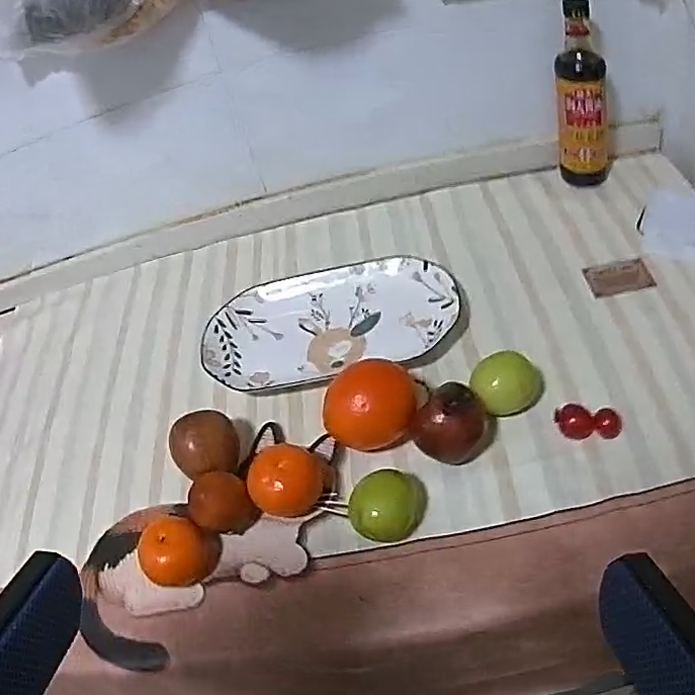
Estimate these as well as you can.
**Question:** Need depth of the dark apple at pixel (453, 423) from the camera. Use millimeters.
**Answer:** 500

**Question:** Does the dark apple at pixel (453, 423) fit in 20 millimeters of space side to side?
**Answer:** no

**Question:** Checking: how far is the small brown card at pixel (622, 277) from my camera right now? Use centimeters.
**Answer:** 62.3

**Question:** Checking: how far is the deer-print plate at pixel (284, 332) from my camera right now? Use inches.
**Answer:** 26.7

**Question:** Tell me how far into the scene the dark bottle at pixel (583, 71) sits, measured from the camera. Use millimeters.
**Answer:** 613

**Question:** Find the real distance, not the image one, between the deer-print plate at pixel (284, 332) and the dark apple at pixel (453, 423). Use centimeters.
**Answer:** 24.9

